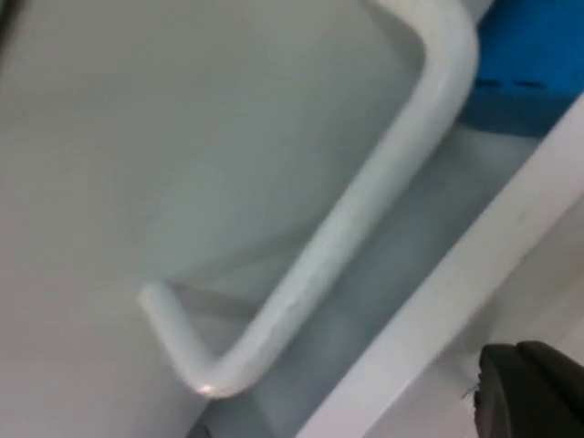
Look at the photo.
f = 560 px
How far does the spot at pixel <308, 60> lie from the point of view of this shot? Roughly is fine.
4 inches
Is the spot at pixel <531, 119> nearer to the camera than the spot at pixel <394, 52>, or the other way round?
the spot at pixel <394, 52>
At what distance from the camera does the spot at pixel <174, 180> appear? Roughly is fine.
4 inches
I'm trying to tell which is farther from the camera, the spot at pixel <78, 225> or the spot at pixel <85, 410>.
the spot at pixel <85, 410>
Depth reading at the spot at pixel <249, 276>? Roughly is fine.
5 inches
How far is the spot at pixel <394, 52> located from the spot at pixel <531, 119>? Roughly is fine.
3 inches
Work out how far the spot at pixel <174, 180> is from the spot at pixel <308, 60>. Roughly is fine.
1 inch
